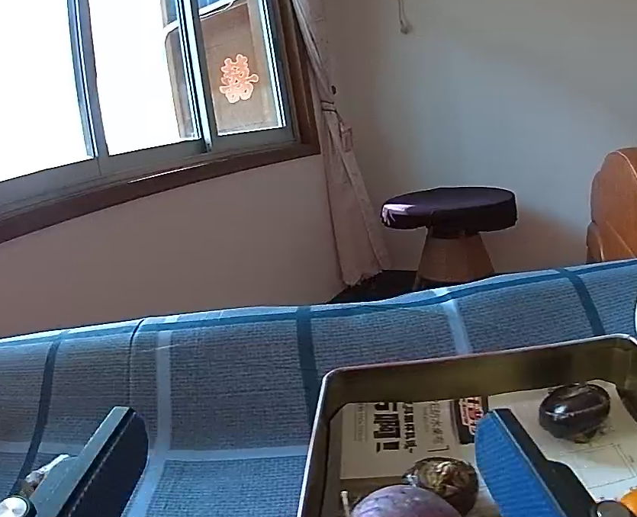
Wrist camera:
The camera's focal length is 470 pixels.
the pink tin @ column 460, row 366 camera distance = 27 centimetres.
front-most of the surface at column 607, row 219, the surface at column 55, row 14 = The surface at column 55, row 14.
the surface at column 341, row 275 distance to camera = 254 centimetres.
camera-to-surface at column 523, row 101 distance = 211 centimetres.
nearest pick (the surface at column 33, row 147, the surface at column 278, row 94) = The surface at column 33, row 147.
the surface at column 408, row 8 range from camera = 222 centimetres.
